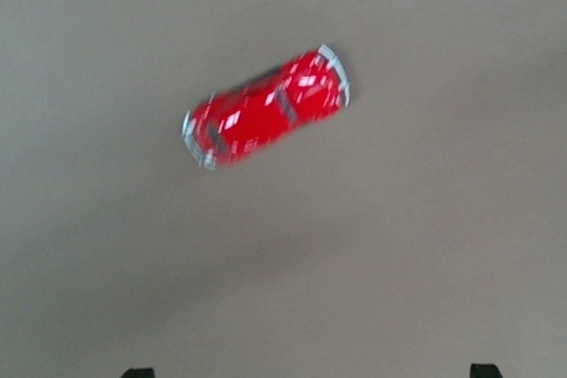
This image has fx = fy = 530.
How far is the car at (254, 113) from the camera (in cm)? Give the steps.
True span ≈ 12.3 cm
Edges: (186, 147), (344, 69)
Span in the image = √((344 − 186)² + (147 − 69)²) = 176 px
Distance = focal length × true span / span in the image = 530 × 12.3 / 176 = 37.0 cm
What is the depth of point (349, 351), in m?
0.45
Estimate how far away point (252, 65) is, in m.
0.36
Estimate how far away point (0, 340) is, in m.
0.41
